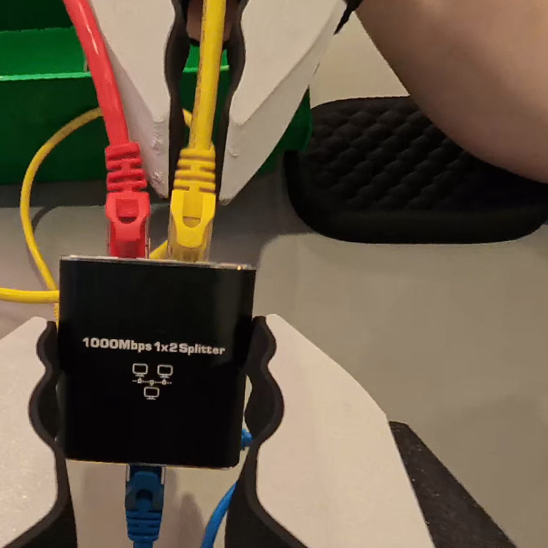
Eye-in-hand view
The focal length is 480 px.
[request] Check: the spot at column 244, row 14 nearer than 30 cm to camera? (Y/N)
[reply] Y
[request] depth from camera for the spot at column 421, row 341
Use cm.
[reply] 34.4 cm
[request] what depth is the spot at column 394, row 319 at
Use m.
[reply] 0.350 m
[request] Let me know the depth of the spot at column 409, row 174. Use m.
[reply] 0.394 m
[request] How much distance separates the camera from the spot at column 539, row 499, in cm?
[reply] 30.1 cm
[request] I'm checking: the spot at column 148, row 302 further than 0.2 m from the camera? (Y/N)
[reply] N
